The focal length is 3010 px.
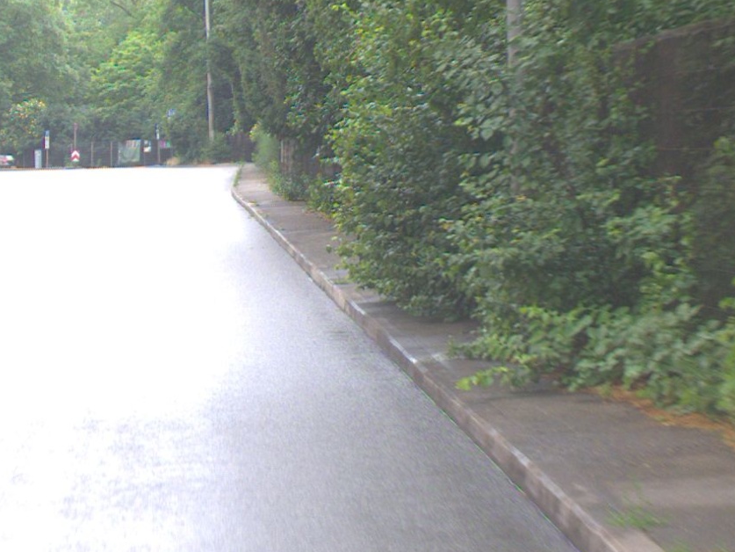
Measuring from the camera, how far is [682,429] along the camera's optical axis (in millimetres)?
14784

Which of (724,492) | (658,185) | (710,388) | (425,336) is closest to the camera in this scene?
(724,492)

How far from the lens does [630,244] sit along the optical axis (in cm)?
1641

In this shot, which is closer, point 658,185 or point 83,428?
point 83,428

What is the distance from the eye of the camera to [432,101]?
22.8m

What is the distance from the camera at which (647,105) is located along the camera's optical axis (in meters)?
17.6

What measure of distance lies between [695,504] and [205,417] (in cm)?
575

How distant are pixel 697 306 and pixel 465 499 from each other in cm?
295

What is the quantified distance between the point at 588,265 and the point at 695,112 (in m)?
1.29

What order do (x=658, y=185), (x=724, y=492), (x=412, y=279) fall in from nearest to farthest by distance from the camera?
(x=724, y=492) → (x=658, y=185) → (x=412, y=279)

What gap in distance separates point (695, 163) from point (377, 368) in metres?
4.94

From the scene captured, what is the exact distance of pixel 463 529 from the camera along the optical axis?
12.5 m

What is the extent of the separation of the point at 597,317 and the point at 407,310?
7.42 meters

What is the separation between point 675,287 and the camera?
16.4 meters

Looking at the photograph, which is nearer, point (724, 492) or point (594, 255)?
point (724, 492)

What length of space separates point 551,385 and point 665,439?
207 centimetres

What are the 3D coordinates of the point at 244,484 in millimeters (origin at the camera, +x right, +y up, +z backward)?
(-565, -951, -13814)

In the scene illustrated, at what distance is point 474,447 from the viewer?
15.7 m

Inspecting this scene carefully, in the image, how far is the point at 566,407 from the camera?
16.2m

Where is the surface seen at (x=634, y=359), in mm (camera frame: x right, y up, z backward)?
(1423, -437, -16190)

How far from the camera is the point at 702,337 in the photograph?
1537 cm

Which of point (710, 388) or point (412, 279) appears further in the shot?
point (412, 279)

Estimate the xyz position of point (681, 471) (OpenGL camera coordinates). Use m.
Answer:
(1.36, -0.84, -13.15)
